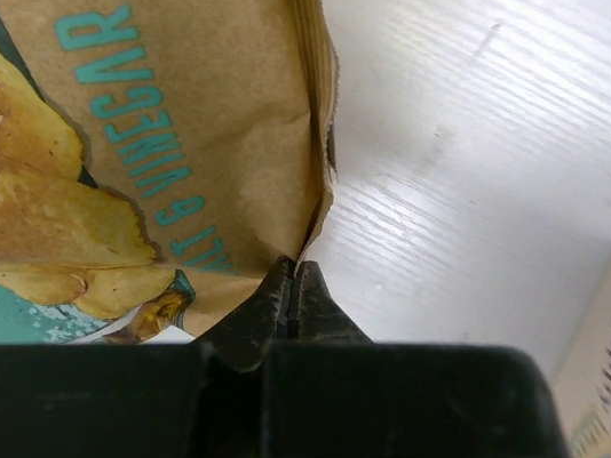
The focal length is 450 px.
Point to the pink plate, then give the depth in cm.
I can't find the pink plate in this picture.
